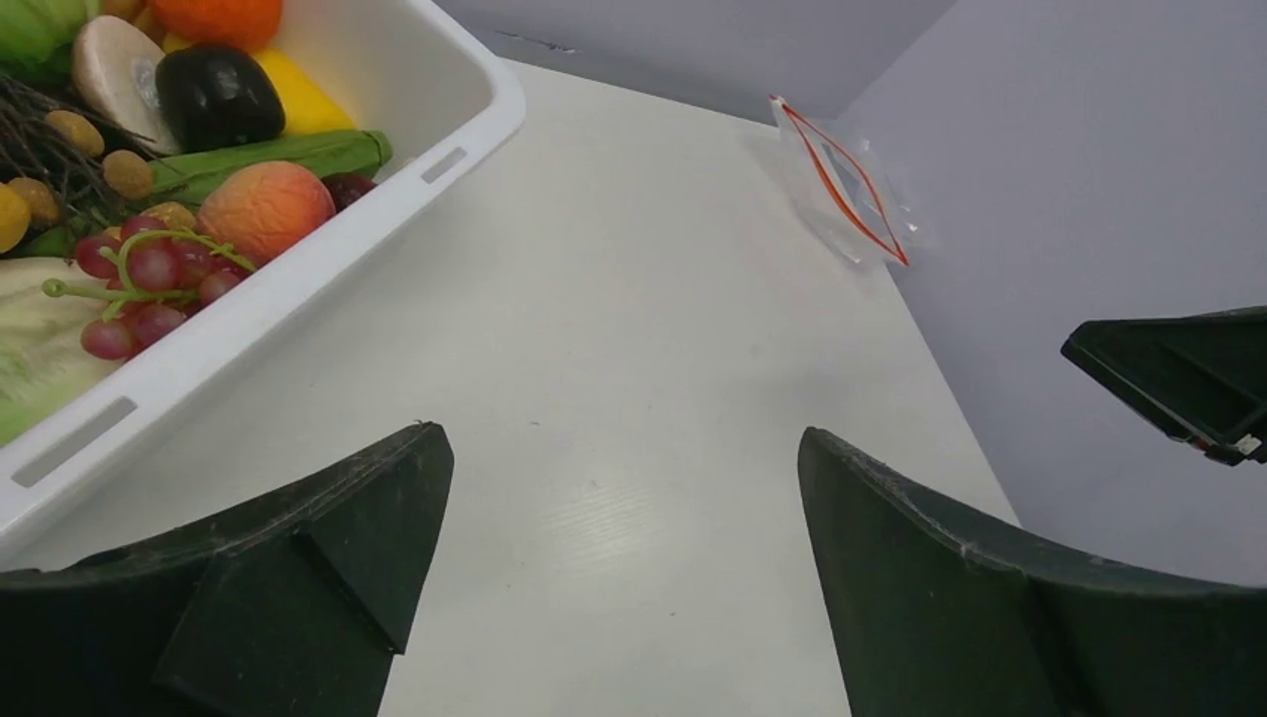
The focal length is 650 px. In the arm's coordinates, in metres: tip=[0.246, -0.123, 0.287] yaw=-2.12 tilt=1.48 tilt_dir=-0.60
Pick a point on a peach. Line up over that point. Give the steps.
Peach: at (271, 205)
Spot straight below the gripper: (362, 635)
Offset right in the picture ~ -0.109 m
Offset up in the picture ~ 0.175 m
Picture right, in the arm's axes = (cos(yaw), sin(yaw)) = (cos(-2.12), sin(-2.12)) = (-0.522, -0.853)
Picture up, in the arm's axes = (-sin(yaw), cos(yaw)) = (0.853, -0.522)
Move = offset right * picture right + offset up * picture up = -0.109 * (-0.522, -0.853) + 0.175 * (0.853, -0.522) = (0.206, 0.002) m
Target = tip + move = (0.246, -0.123) + (0.206, 0.002) = (0.452, -0.121) m
Length of the move = sqrt(0.206**2 + 0.002**2) = 0.206 m
Lined up to begin with (within 0.02 m)? 0.206 >= 0.02, so no
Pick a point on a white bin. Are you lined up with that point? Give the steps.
White bin: at (425, 88)
Spot straight below the gripper: (362, 635)
Offset right in the picture ~ -0.058 m, ignoring height (the point only appears right of the landing spot because of the viewpoint)
Offset up in the picture ~ 0.320 m
Picture right, in the arm's axes = (cos(yaw), sin(yaw)) = (cos(-2.12), sin(-2.12)) = (-0.522, -0.853)
Picture up, in the arm's axes = (-sin(yaw), cos(yaw)) = (0.853, -0.522)
Move = offset right * picture right + offset up * picture up = -0.058 * (-0.522, -0.853) + 0.320 * (0.853, -0.522) = (0.303, -0.118) m
Target = tip + move = (0.246, -0.123) + (0.303, -0.118) = (0.549, -0.241) m
Length of the move = sqrt(0.303**2 + (-0.118)**2) = 0.325 m
Lined up (within 0.02 m)? 0.325 >= 0.02, so no
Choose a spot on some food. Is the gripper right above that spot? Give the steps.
Food: at (217, 96)
Spot straight below the gripper: (362, 635)
Offset right in the picture ~ -0.160 m
Offset up in the picture ~ 0.260 m
Picture right, in the arm's axes = (cos(yaw), sin(yaw)) = (cos(-2.12), sin(-2.12)) = (-0.522, -0.853)
Picture up, in the arm's axes = (-sin(yaw), cos(yaw)) = (0.853, -0.522)
Move = offset right * picture right + offset up * picture up = -0.160 * (-0.522, -0.853) + 0.260 * (0.853, -0.522) = (0.305, 0.001) m
Target = tip + move = (0.246, -0.123) + (0.305, 0.001) = (0.551, -0.122) m
Length of the move = sqrt(0.305**2 + 0.001**2) = 0.305 m
Lined up (within 0.02 m)? 0.305 >= 0.02, so no
